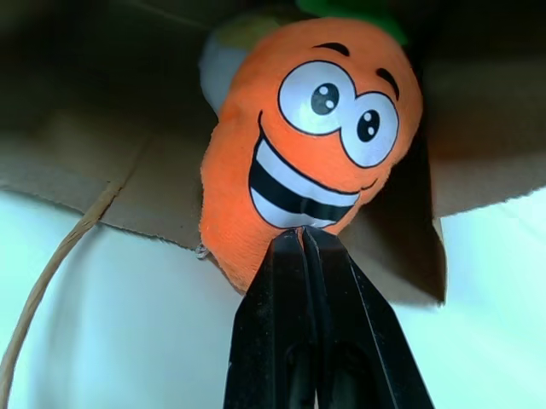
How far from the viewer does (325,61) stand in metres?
0.102

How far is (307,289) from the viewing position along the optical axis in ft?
0.226

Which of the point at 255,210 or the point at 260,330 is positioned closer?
the point at 260,330

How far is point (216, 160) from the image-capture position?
112 millimetres

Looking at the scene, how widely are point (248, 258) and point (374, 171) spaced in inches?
1.97

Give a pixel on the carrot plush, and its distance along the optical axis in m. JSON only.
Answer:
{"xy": [299, 162], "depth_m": 0.102}

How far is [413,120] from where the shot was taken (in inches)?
4.61

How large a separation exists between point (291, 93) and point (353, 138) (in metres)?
0.023

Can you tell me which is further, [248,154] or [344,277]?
[248,154]

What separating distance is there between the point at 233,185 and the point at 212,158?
1.3 cm

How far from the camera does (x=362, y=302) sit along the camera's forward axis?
0.065 metres

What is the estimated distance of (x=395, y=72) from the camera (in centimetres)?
11.6

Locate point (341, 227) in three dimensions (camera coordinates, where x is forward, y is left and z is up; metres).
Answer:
(0.115, -0.025, -0.008)

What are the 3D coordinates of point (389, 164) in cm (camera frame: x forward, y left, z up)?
(11.4, -4.1, 1.3)

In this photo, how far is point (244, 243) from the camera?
0.355 feet

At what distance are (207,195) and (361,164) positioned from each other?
0.168ft

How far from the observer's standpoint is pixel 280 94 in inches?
4.01

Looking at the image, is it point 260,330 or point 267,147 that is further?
point 267,147
